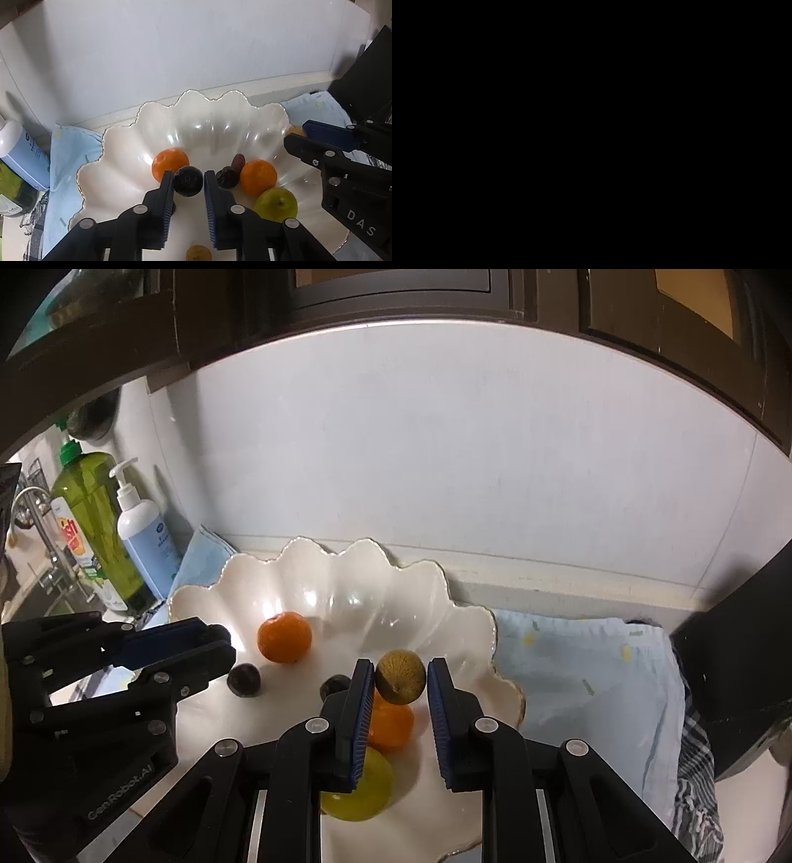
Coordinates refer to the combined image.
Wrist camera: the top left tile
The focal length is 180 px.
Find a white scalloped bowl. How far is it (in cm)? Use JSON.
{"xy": [121, 153], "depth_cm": 21.0}
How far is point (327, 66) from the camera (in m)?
0.301
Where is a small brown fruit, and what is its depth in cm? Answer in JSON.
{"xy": [197, 256], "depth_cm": 13.9}
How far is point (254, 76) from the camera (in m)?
0.273
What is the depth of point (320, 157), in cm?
9.8
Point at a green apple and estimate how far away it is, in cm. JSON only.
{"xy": [275, 204], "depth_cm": 14.5}
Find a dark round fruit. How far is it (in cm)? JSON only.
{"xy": [187, 180], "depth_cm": 11.7}
